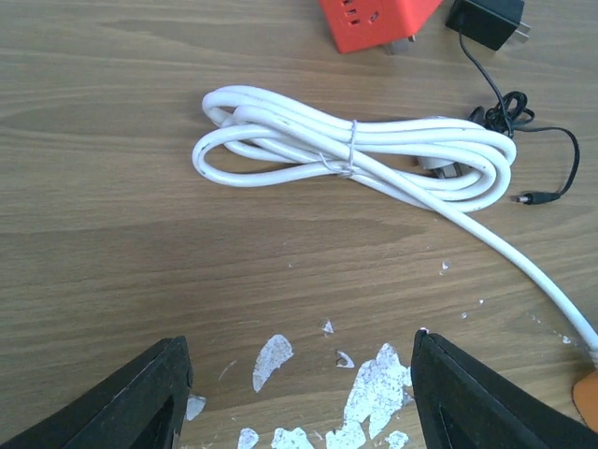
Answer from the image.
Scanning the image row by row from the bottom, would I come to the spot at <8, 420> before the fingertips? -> yes
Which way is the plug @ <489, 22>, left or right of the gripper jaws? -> right
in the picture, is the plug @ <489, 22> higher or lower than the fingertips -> higher
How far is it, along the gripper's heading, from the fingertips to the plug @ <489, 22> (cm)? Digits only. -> 25.1
